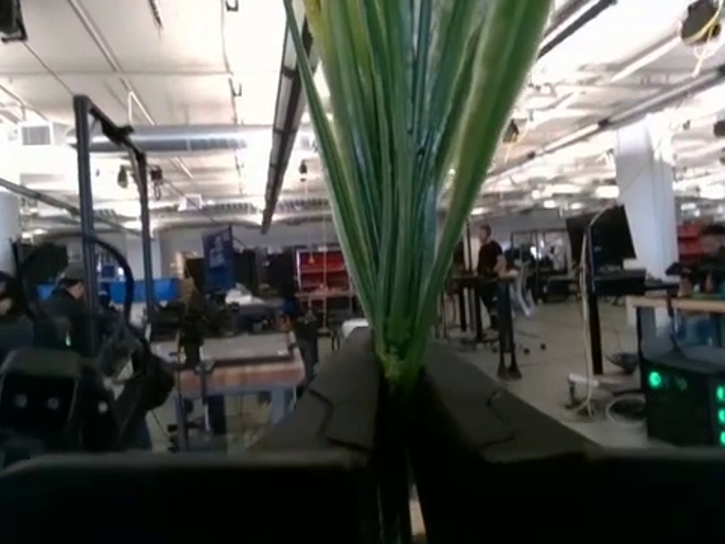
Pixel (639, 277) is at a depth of 342.0cm.
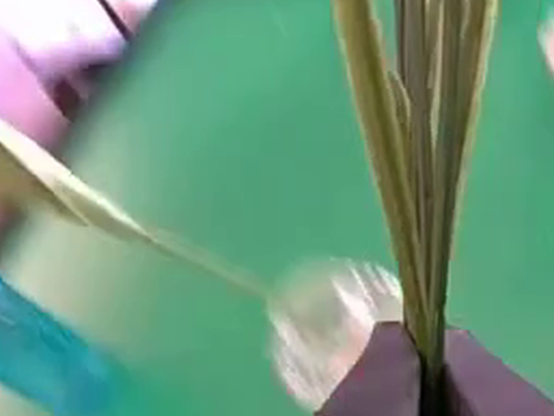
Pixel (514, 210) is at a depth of 43.9cm.
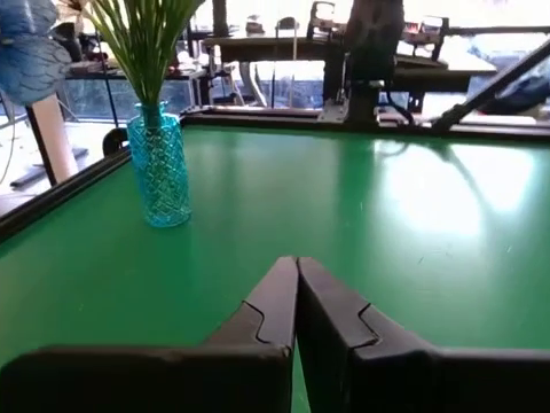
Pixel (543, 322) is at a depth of 28.8cm.
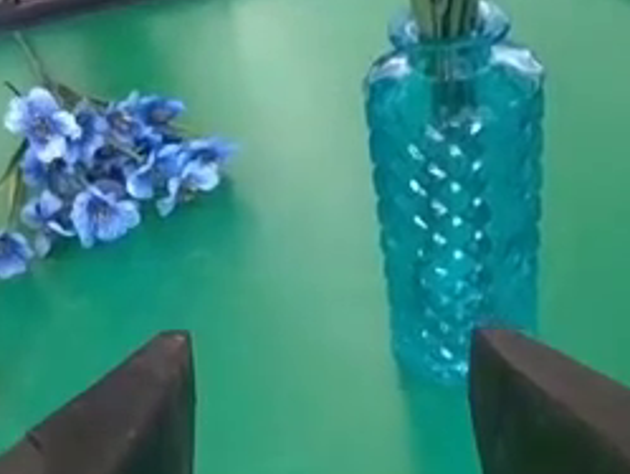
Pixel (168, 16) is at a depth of 64.3cm.
